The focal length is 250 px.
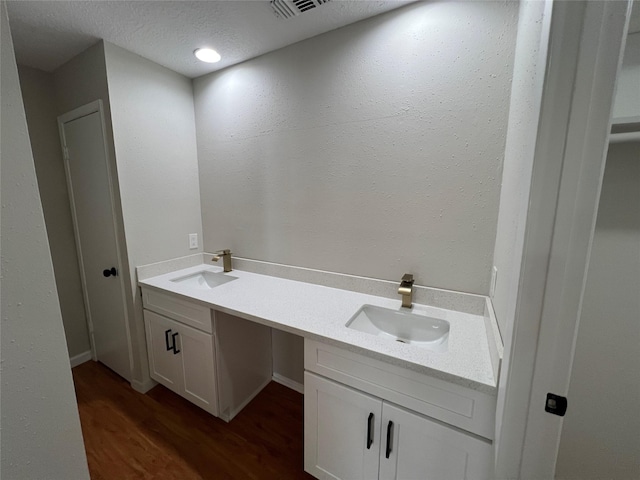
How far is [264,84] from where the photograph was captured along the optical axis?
67.6 inches

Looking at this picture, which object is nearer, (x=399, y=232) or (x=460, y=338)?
(x=460, y=338)

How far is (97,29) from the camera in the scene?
1.44 metres

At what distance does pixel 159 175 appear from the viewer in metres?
1.86

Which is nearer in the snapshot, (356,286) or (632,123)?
(632,123)

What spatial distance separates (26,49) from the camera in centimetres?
162

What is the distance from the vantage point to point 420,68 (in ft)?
4.12

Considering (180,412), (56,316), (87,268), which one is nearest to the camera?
(56,316)

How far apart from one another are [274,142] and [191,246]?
112 cm

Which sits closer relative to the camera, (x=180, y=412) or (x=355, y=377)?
(x=355, y=377)

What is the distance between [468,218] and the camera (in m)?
1.24

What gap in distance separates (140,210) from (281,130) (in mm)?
1127

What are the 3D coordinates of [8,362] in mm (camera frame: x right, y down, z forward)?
(-537, 211, 439)

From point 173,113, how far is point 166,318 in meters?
1.50

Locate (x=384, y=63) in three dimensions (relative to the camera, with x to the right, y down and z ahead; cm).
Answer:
(34, -93, 134)

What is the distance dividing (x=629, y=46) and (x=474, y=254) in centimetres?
87

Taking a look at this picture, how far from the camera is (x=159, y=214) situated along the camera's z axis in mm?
1890

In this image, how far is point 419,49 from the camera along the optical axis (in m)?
1.25

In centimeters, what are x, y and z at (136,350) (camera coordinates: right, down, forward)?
(-136, 82, 189)

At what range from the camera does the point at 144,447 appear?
1.48 meters

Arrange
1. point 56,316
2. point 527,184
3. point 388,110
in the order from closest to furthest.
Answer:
point 56,316 < point 527,184 < point 388,110

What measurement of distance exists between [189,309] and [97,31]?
66.5 inches

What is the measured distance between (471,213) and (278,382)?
1.83m
